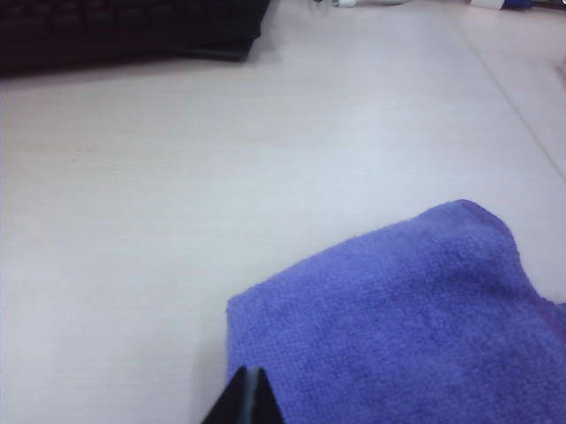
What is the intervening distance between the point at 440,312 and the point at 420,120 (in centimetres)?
20.6

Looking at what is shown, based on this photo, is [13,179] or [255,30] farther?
[255,30]

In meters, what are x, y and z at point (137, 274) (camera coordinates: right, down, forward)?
(-0.075, 0.032, 0.209)

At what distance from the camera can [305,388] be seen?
0.142 metres

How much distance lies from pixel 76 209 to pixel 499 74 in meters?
0.382

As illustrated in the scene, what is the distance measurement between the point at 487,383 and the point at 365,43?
0.356 meters

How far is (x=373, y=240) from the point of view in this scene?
0.568 ft

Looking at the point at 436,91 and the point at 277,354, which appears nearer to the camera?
the point at 277,354

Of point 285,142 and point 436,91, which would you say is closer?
point 285,142

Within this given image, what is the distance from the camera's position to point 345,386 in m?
0.144

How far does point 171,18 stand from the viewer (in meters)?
0.333

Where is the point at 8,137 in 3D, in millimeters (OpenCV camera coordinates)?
(-186, -50, 277)

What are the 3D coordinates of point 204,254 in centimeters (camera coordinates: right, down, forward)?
(-4.3, 2.3, 22.0)

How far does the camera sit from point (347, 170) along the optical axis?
0.900ft

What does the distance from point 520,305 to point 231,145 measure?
202 mm

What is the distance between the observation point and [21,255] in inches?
8.39

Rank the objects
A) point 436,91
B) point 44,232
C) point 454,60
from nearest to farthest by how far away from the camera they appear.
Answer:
point 44,232, point 436,91, point 454,60

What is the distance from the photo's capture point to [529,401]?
13.4 centimetres

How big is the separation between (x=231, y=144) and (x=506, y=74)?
0.919 feet

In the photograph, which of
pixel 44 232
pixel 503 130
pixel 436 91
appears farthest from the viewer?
pixel 436 91

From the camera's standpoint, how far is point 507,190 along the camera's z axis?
270 mm

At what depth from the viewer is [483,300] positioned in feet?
0.515

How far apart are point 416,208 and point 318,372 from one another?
0.143 metres
